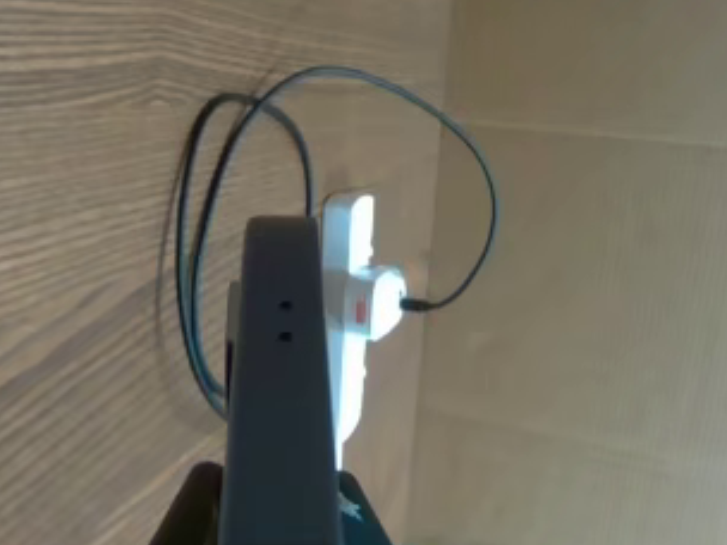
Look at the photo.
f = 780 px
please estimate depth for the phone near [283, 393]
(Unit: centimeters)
8.7 cm
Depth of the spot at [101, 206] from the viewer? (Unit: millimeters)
333 mm
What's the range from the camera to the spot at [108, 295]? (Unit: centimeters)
34.7 cm
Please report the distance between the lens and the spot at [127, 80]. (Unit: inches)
13.2 in
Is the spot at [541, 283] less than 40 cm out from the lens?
no
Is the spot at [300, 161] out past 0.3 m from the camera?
yes
